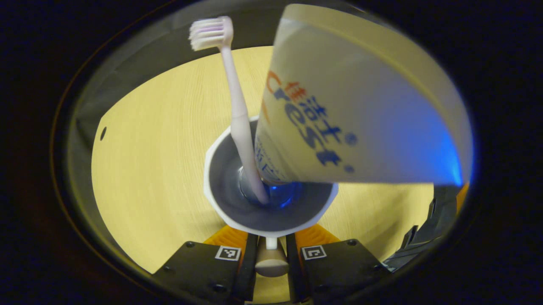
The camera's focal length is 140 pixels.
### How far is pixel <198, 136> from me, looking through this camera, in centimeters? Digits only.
14

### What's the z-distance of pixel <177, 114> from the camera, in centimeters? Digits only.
14

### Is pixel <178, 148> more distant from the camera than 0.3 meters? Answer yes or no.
no

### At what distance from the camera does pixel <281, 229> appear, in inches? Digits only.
3

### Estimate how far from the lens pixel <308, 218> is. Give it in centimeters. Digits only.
8

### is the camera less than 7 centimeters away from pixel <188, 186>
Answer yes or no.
no

